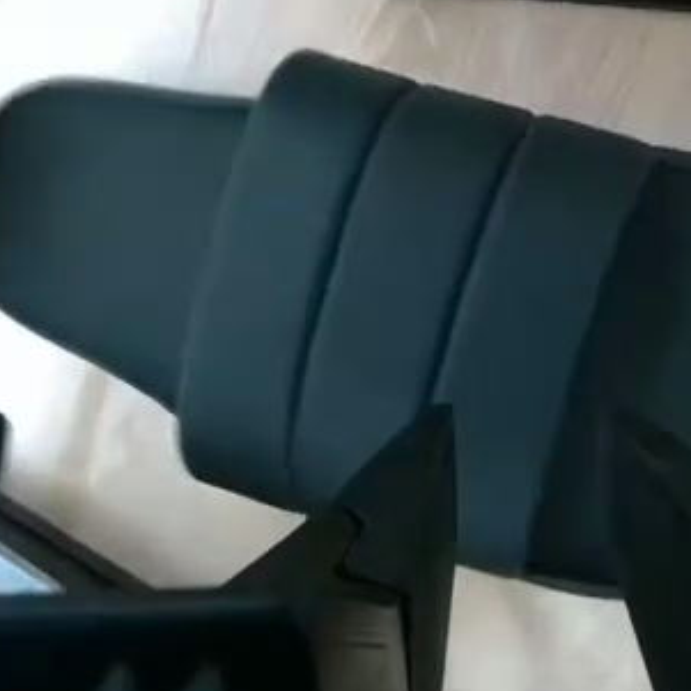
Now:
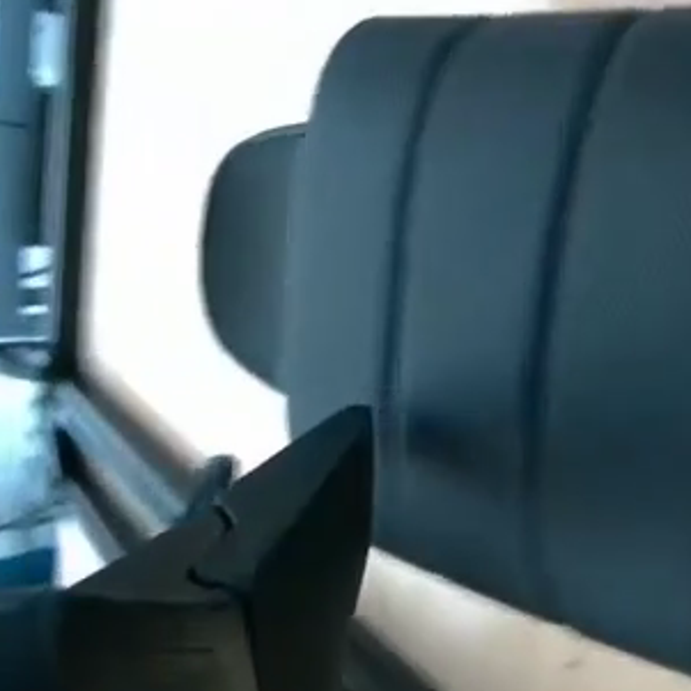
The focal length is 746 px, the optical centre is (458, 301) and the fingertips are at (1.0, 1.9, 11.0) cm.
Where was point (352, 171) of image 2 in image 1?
[293, 186]
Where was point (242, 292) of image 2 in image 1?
[10, 237]
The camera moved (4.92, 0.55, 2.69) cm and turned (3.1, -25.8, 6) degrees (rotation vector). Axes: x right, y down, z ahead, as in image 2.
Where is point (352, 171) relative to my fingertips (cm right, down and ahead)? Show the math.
Same point in image 1: (293, 186)
Lens distortion: small
Corrected for the turn = (293, 186) rotated by (-3.1, 25.8, -6) degrees = (625, 228)
Disparity in x = 625 - 352 = 273 px
Pixels from centre = 625 - 458 = 167 px
Depth = (focal length * move right - pixels from centre * move ahead) / disparity = (746 * 4.92 - 167 * 2.69) / 273 = (3670.32 - 449.23) / 273 = 3221.09 / 273 = 11.8 cm
Right of the camera = (x - centre x) * depth / focal length = (352 - 458) * 11.8 / 746 = -1.7 cm
Down from the camera = (y - centre y) * depth / focal length = (171 - 301) * 11.8 / 746 = -2.1 cm
Offset = (right, down, depth) - fingertips = (-1.7, -2.1, 11.8) - (1.0, 1.9, 11.0) = (-2.7, -4.0, 0.8) cm
Is that point where the fingertips would close? no
